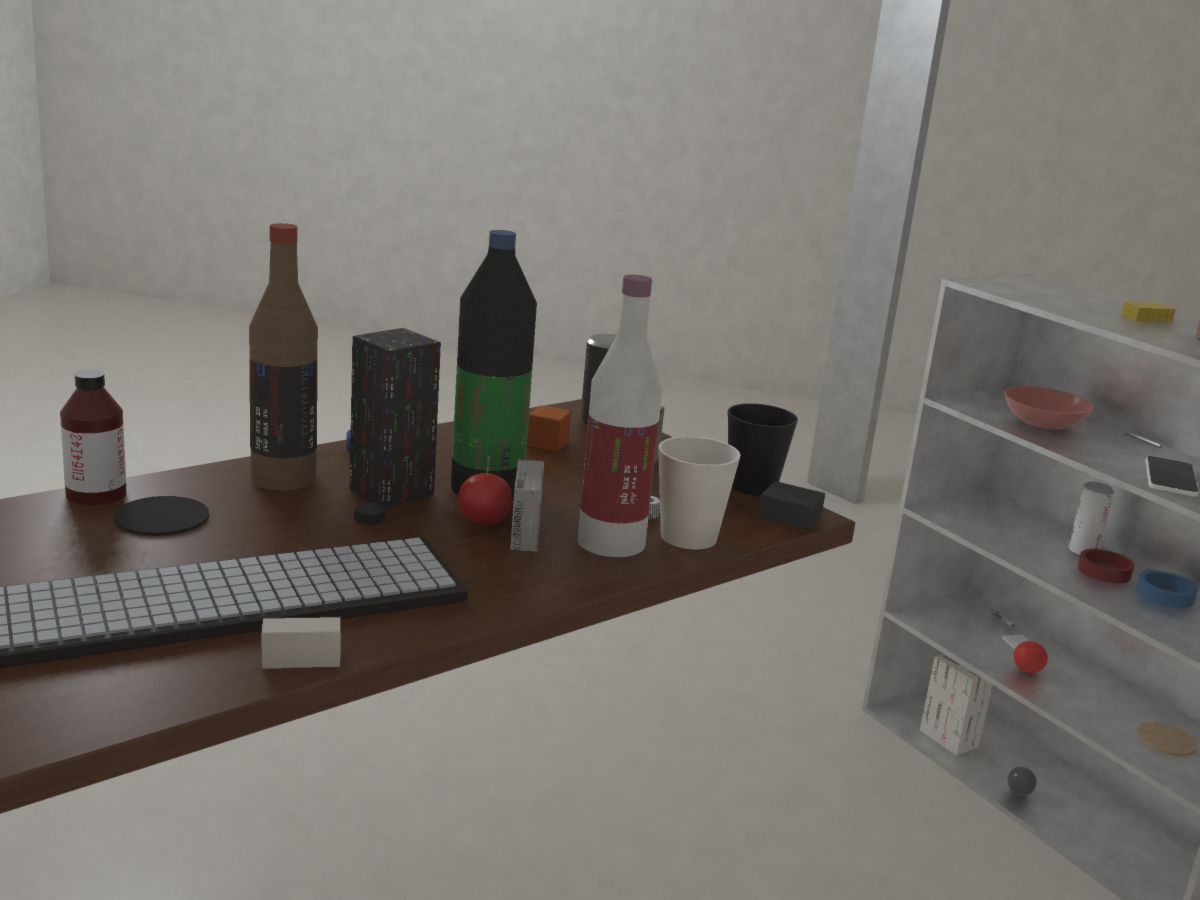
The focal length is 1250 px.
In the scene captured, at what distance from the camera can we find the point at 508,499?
4.583ft

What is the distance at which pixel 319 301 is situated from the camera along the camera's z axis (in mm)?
5020

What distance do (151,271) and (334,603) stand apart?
14.332 feet

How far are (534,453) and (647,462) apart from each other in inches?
12.98

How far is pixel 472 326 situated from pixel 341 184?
11.960 feet

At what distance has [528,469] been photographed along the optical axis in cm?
138.6

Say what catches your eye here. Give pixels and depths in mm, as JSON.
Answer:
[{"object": "bottle", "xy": [283, 374], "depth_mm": 1405}]

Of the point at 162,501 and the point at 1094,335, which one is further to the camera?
the point at 1094,335

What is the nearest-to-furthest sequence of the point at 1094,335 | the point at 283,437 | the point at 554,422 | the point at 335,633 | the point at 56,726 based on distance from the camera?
1. the point at 56,726
2. the point at 335,633
3. the point at 283,437
4. the point at 554,422
5. the point at 1094,335

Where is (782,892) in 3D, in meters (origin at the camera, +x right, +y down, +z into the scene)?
(0.302, 0.732, 2.070)

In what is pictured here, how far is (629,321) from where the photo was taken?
1.296 m

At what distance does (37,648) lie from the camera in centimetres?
106.1

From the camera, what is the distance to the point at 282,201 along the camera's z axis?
491.8 centimetres

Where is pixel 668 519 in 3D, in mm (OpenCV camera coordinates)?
(76, 78, 1397)

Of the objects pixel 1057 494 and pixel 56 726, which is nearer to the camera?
pixel 56 726

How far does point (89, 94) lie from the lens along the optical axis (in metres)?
4.960

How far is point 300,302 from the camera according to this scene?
1.403 m

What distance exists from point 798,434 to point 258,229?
2.307 meters
